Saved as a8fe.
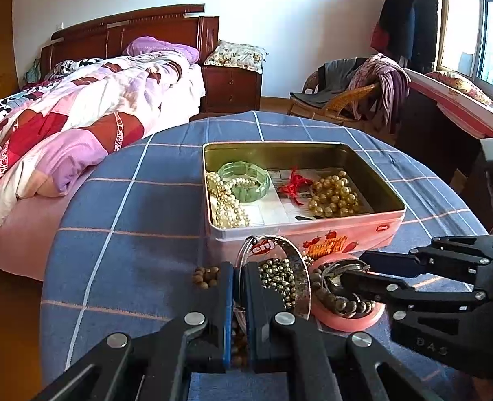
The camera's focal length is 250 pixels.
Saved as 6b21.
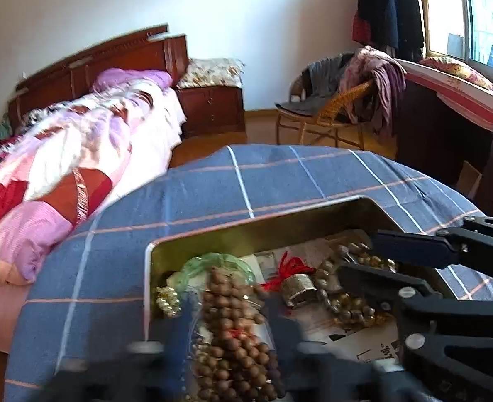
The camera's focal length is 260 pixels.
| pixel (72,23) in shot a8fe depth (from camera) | 5.6 ft. |
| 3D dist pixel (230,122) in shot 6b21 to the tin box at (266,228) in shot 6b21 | 6.5 ft. |
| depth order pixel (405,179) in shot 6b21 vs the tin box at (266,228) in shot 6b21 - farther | Pixel (405,179) in shot 6b21. |
